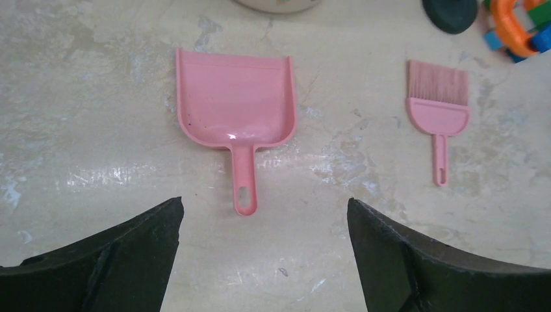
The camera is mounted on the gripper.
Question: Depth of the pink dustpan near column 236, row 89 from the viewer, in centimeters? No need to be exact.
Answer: ~35 centimeters.

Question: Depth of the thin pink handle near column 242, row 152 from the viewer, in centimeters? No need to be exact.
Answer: ~33 centimeters.

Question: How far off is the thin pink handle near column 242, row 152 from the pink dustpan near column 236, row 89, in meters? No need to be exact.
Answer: ~0.08 meters.

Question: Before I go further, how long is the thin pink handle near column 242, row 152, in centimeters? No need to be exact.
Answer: ~8 centimeters.

